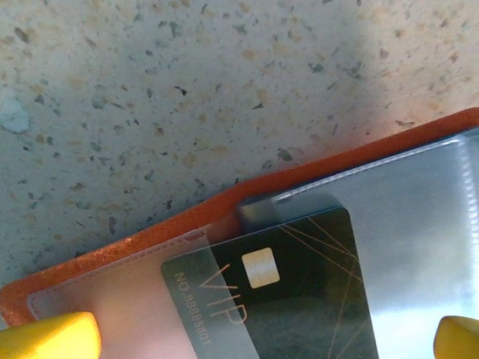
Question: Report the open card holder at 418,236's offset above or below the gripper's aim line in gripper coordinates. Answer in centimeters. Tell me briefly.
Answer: You'd move 2.1 cm up.

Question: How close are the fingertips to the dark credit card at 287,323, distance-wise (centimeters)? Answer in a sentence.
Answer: The distance separating the dark credit card at 287,323 from the fingertips is 1.1 cm.

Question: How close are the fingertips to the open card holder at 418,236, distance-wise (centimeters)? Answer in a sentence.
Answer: The distance separating the open card holder at 418,236 from the fingertips is 5.2 cm.

